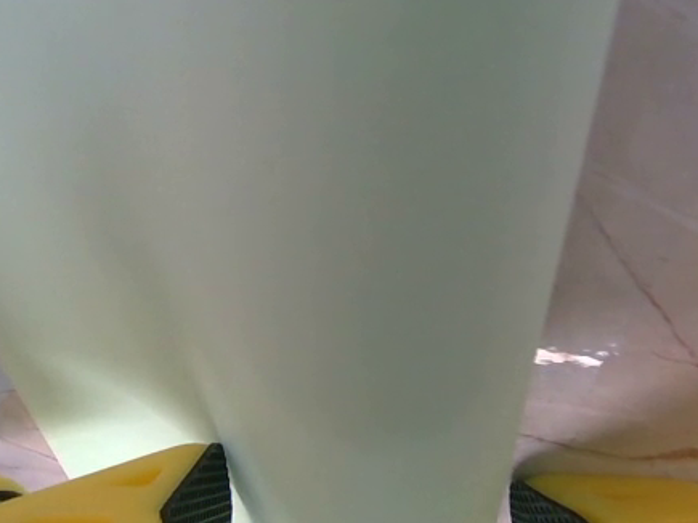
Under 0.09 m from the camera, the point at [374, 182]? Yep.
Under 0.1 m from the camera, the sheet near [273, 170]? Yep.
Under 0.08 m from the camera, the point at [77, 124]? Yep.
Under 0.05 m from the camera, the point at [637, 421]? Nope.
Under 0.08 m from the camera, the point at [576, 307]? Yep.
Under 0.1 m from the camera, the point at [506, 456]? Yep.
